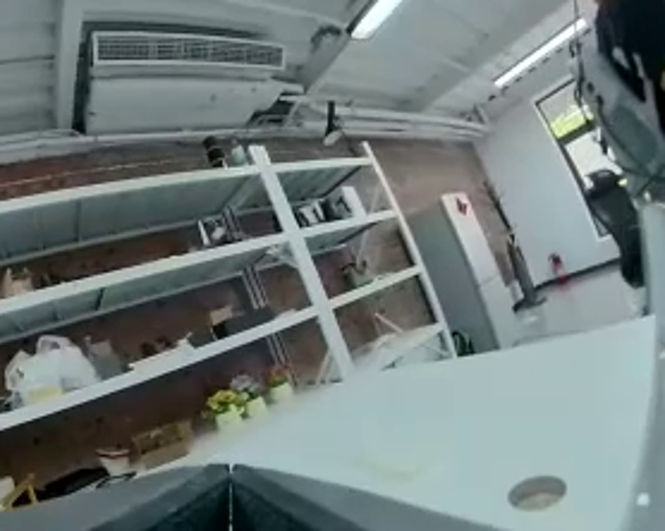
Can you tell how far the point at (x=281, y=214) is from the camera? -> 198.0 centimeters
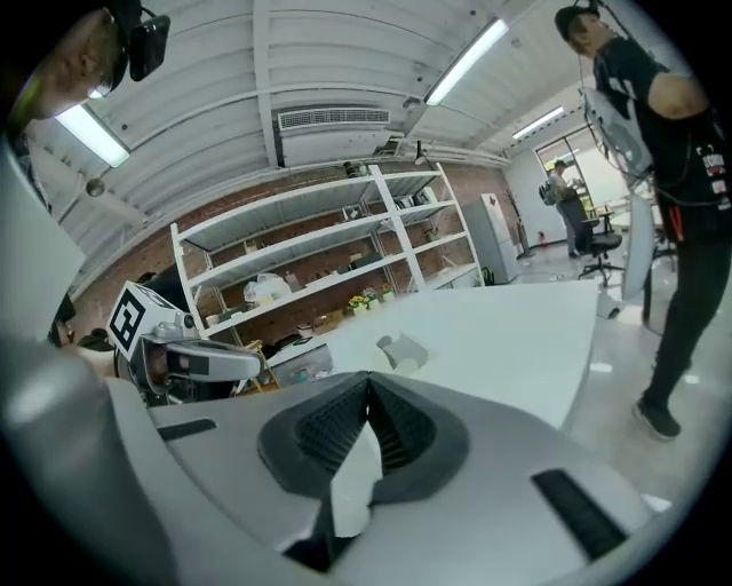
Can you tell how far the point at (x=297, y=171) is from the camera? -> 188.8 centimeters
